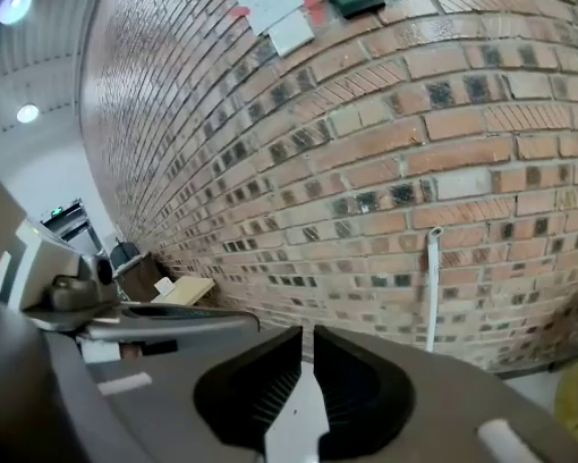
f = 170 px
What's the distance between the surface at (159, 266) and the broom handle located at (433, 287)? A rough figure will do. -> About 243cm
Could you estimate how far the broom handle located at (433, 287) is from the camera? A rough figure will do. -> About 31cm
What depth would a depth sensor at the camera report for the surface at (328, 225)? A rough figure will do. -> About 44cm
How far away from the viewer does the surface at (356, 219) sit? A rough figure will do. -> About 40cm
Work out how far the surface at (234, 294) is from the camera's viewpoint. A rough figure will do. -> About 97cm
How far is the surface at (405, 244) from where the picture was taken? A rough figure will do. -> About 35cm
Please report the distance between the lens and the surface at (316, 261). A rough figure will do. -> About 52cm
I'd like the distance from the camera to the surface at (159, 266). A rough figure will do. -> About 180cm
